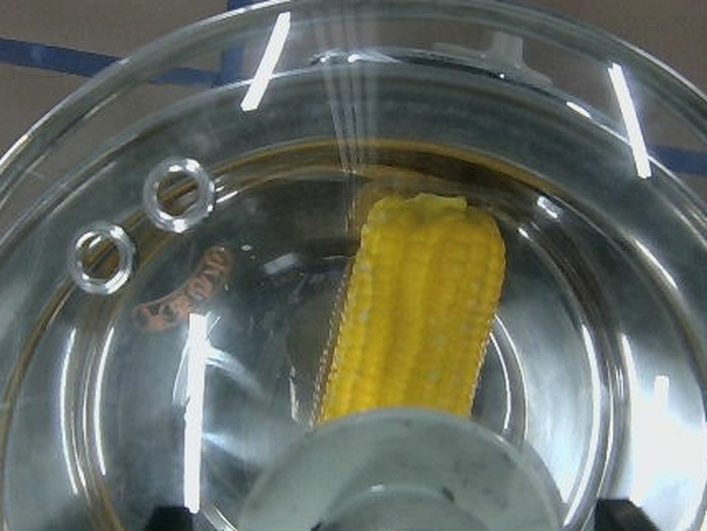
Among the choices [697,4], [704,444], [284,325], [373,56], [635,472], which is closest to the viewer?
[373,56]

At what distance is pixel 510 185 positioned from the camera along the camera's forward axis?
230mm

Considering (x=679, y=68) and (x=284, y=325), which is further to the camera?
(x=679, y=68)

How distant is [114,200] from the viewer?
0.695 ft

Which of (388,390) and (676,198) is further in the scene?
(388,390)

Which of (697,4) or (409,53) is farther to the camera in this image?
(697,4)

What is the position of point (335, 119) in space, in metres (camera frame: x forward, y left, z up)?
(0.216, 0.005, 0.041)

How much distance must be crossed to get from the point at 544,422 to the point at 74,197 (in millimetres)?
183

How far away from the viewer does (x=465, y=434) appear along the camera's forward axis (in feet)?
0.576

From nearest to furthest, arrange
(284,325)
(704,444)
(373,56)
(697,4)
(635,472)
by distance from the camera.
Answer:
(373,56) < (704,444) < (635,472) < (284,325) < (697,4)

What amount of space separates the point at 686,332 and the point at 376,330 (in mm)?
91

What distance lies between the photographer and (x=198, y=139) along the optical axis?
8.26 inches

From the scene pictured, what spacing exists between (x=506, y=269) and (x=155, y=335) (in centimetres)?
12.2

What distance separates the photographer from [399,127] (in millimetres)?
218

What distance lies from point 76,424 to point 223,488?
70 mm

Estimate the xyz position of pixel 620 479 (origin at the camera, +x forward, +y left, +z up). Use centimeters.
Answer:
(26.6, -9.1, -7.3)

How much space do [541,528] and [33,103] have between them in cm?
25.7

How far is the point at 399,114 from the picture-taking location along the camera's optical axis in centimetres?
21.5

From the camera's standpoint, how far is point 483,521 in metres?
0.168

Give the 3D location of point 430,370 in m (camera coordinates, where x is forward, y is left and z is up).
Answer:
(0.240, -0.024, -0.033)

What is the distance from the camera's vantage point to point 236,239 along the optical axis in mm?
257

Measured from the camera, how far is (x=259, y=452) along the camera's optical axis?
0.973 feet

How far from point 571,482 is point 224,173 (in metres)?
0.168
